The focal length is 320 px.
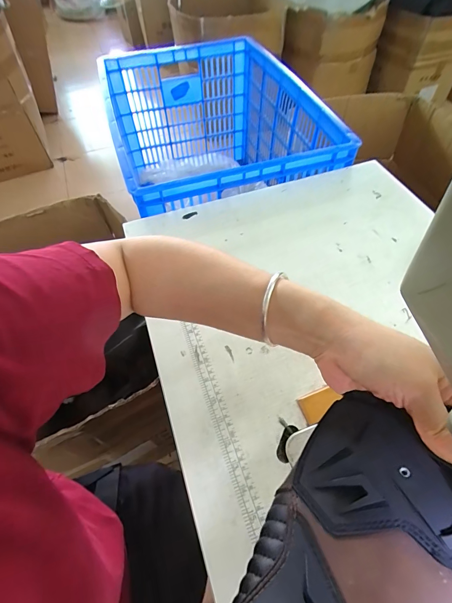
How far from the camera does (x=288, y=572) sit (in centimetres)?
16.7

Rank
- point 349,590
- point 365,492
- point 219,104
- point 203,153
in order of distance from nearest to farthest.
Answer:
point 349,590
point 365,492
point 219,104
point 203,153

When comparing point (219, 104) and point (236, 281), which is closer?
point (236, 281)

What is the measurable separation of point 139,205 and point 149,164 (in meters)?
0.661

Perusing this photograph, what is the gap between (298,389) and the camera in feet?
1.334

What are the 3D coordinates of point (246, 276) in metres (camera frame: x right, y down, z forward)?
(0.018, -0.021, 0.273)

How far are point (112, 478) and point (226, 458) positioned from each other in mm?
263

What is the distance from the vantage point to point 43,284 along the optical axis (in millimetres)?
230

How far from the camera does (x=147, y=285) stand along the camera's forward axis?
0.306 m

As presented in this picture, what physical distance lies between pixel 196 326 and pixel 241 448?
0.177m

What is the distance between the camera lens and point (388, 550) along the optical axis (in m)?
0.169

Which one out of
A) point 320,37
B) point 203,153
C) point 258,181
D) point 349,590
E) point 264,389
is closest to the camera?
point 349,590

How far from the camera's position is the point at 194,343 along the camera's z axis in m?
0.452

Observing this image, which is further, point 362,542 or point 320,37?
point 320,37

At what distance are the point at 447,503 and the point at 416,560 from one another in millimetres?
35

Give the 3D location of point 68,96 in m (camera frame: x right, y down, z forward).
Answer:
(-0.985, -1.280, 1.997)

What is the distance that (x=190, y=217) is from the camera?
2.008 feet

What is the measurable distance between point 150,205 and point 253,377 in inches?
15.38

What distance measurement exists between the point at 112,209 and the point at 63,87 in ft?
6.149

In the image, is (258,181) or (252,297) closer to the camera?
(252,297)

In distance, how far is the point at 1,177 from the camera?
72.15 inches

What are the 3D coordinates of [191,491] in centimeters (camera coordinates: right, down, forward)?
(-3.8, 20.6, 34.7)

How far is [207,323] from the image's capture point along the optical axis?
1.020ft
